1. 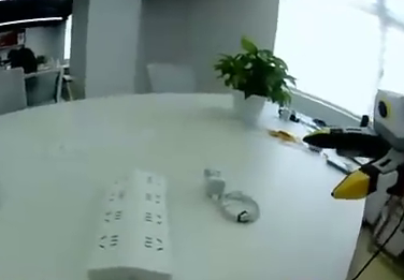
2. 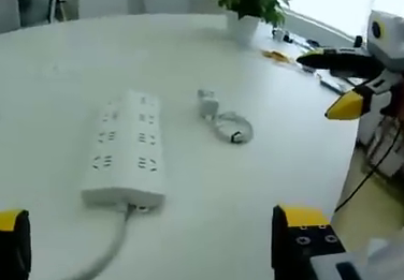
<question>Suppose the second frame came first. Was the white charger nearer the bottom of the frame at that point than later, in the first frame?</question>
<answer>no</answer>
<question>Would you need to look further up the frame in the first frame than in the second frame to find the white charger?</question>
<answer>no</answer>
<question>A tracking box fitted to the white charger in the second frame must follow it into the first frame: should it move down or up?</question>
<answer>down</answer>
